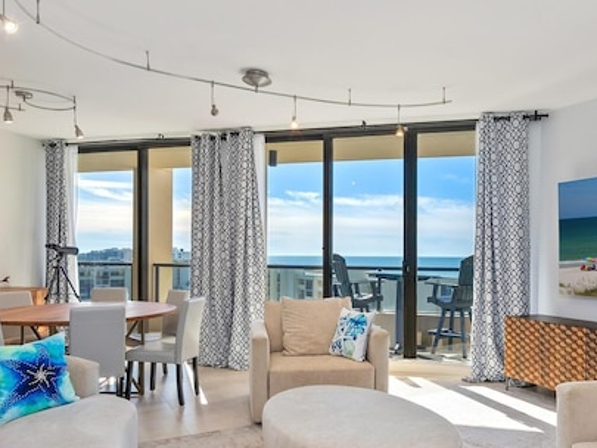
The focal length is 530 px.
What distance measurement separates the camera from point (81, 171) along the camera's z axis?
6975 mm

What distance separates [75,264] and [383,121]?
403cm

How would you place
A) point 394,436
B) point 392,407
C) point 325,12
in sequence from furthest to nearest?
point 325,12 → point 392,407 → point 394,436

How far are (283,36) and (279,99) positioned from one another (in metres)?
1.29

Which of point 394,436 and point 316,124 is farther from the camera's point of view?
point 316,124

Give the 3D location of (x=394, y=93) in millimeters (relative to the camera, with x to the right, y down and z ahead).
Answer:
(781, -1040, 4297)

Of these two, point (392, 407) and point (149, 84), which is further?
point (149, 84)

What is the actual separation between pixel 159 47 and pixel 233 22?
0.64 meters

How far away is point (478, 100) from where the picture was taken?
4446 millimetres

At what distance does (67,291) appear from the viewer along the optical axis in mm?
6566

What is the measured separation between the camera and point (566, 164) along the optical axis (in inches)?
177

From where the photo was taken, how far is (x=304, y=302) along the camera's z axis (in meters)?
4.16

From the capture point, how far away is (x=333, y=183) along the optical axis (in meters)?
5.62

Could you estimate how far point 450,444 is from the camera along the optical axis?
2.04 metres

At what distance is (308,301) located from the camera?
165 inches

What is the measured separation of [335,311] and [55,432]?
92.5 inches

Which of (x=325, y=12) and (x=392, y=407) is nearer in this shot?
(x=392, y=407)

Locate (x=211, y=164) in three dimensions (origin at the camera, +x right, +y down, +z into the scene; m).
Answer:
(-0.90, -0.61, 5.78)

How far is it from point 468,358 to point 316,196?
91.1 inches

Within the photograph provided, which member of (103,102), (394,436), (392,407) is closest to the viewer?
(394,436)

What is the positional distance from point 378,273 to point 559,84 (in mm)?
2509

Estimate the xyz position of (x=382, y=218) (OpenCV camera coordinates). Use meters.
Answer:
(0.88, -0.05, 5.43)

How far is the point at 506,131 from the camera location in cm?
475
